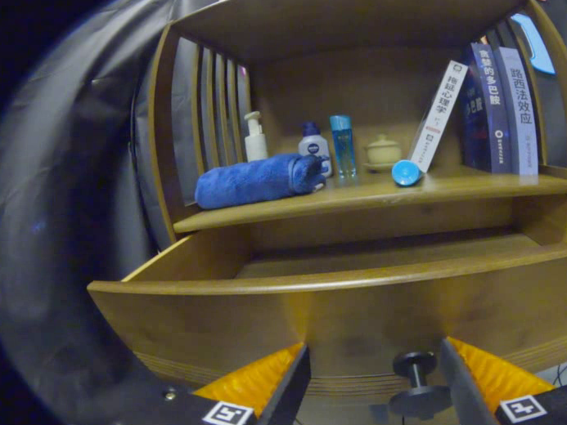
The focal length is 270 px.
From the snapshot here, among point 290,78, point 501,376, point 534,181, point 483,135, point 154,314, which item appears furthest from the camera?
point 290,78

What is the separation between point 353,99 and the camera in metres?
0.543

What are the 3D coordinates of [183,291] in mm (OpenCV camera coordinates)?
(-67, 53, 157)

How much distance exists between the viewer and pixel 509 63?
23.0cm

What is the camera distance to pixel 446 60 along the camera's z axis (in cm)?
45.1

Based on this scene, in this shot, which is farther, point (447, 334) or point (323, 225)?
point (323, 225)

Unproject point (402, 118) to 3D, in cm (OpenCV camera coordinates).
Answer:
(24.2, -25.1, 52.3)

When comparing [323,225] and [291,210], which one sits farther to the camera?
[323,225]

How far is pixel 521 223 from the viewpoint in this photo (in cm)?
31.1

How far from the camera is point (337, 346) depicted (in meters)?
0.131

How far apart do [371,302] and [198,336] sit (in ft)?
0.410

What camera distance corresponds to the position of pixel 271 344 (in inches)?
5.68

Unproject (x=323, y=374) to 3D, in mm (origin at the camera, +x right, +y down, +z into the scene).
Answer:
(17, 117, 140)

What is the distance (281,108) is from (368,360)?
60.1 cm

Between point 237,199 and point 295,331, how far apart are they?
0.817 feet

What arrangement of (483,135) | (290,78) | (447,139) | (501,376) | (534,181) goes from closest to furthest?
(501,376), (534,181), (483,135), (447,139), (290,78)

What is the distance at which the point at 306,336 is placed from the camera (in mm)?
135

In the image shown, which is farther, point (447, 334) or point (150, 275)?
point (150, 275)

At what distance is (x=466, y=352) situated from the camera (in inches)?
3.59

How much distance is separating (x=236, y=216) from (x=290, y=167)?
0.320ft

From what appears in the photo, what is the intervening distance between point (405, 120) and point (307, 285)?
0.543 meters

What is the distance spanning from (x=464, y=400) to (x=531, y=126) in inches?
15.97

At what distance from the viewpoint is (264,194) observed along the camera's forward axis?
34.5 cm
